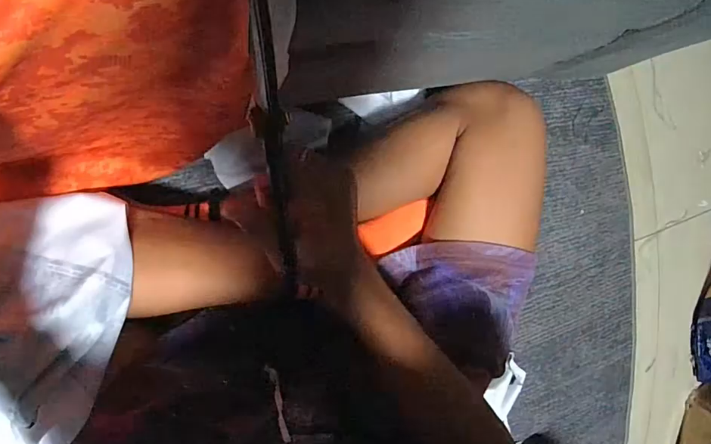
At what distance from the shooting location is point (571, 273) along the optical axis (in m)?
0.62

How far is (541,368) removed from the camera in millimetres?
618

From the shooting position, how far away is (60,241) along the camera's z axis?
0.33 metres

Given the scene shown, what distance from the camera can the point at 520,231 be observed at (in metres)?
0.45

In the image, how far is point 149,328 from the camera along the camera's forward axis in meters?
0.39

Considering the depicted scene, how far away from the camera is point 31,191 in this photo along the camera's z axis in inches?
12.48

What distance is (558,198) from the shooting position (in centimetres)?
61.1

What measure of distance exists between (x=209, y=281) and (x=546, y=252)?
0.45 metres

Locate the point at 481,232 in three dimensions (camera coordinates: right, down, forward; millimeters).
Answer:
(124, 10, 442)

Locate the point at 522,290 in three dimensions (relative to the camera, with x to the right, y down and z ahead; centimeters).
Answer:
(17.6, 6.9, 45.9)

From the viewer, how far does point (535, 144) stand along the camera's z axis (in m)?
0.46

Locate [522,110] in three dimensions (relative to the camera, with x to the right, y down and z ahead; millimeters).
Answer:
(179, -114, 455)

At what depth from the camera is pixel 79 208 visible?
1.108 ft

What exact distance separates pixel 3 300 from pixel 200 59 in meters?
0.28
